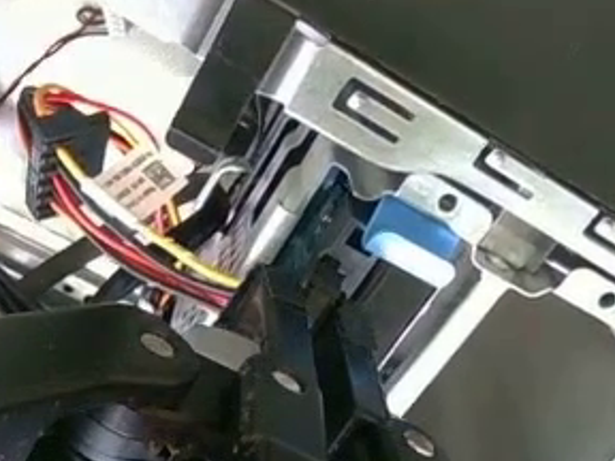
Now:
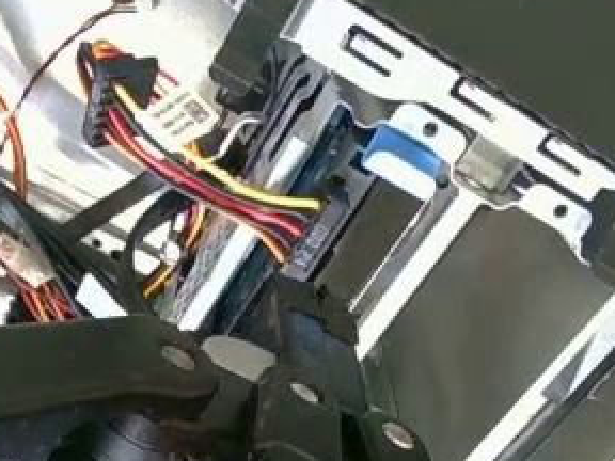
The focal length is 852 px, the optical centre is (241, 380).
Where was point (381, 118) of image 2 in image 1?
[385, 189]
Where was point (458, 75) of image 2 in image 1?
[484, 142]
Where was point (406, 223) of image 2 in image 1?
[416, 311]
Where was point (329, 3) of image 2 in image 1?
[320, 51]
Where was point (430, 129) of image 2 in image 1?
[447, 202]
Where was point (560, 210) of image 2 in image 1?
[607, 298]
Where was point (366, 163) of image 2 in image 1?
[366, 243]
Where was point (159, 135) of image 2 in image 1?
[112, 208]
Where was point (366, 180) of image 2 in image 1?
[366, 261]
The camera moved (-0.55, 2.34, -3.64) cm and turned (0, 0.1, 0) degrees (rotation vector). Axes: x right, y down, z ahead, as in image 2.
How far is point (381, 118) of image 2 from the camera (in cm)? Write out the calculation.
In image 1: (385, 189)
Lens distortion: small
Without the rotation = (385, 189) rotated by (0, -0.1, 0) degrees = (383, 189)
Shift in y = 189 - 118 = 71 px
Pixels from centre = 189 - 380 = -191 px
Depth = (focal length * move down - pixels from centre * move ahead) / shift = (852 * 2.34 - (-191) * (-3.64)) / 71 = (1993.68 - 695.24) / 71 = 1298.44 / 71 = 18.3 cm
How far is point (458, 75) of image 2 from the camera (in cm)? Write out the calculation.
In image 1: (484, 142)
Lens distortion: small
Without the rotation = (484, 142) rotated by (0, -0.1, 0) degrees = (482, 142)
Shift in y = 142 - 75 = 67 px
Pixels from centre = 142 - 380 = -238 px
Depth = (focal length * move down - pixels from centre * move ahead) / shift = (852 * 2.34 - (-238) * (-3.64)) / 67 = (1993.68 - 866.32) / 67 = 1127.36 / 67 = 16.8 cm
